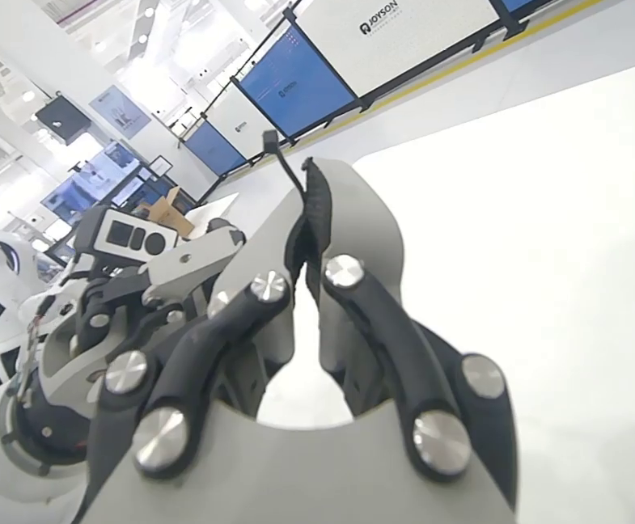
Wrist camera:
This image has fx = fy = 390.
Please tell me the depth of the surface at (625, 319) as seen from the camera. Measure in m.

0.24 meters

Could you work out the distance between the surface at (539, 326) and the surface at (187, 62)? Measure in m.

7.32 meters

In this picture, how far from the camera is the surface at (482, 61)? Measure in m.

1.99 meters

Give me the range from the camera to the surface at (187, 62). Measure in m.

6.07 meters

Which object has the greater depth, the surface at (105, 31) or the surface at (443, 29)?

the surface at (105, 31)

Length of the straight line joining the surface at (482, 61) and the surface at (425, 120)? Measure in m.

0.49 meters

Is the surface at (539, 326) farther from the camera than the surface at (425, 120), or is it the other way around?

the surface at (425, 120)

